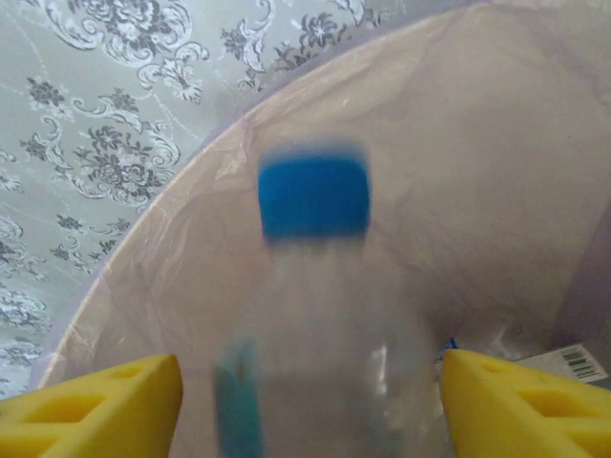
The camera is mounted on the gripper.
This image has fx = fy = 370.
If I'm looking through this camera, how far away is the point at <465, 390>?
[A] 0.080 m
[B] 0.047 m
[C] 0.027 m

[A] 0.080 m

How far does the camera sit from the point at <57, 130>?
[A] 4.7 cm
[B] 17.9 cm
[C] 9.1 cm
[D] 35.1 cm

[B] 17.9 cm

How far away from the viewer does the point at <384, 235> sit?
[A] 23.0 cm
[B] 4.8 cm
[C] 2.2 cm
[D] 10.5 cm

[A] 23.0 cm

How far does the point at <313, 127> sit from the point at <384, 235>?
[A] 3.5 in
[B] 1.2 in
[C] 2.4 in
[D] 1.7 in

[A] 3.5 in

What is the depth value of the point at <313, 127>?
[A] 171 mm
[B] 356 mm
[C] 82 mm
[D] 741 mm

[A] 171 mm

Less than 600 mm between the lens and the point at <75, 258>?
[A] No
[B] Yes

[B] Yes

